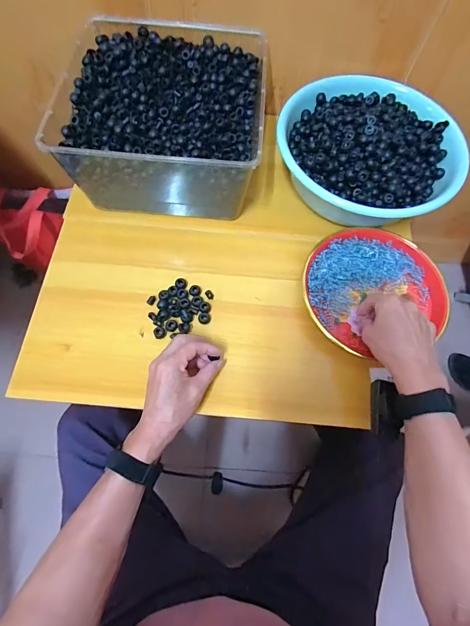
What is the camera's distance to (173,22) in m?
0.50

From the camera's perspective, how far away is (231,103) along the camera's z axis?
0.53 meters

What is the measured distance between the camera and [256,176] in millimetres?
594

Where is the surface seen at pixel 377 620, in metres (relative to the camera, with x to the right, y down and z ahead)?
(0.200, 0.432, 0.471)

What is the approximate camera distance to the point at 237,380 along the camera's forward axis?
1.561 feet

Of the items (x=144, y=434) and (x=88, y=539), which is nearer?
(x=88, y=539)

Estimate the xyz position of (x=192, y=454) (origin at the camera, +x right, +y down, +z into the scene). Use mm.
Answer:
(-112, 367, 872)

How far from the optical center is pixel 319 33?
20.29 inches

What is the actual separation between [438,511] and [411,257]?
362 millimetres

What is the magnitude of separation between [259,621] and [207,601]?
0.06 m

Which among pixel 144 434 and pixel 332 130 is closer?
pixel 144 434

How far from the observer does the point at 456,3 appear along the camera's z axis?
46.9 centimetres

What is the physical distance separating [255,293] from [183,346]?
15.9cm

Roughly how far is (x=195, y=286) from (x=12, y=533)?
2.531 feet

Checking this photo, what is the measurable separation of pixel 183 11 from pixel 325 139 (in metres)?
0.28

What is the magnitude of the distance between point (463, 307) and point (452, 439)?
86.7 cm

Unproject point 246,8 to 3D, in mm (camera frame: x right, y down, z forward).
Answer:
(16, -454, 500)

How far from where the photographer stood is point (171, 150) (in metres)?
0.50

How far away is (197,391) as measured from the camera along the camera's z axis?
41.7cm

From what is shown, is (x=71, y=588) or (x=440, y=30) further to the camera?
(x=440, y=30)

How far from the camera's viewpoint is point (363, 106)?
0.55 metres

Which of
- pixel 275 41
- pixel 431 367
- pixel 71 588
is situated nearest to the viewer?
pixel 71 588

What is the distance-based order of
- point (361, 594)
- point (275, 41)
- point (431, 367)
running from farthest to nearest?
point (275, 41), point (361, 594), point (431, 367)
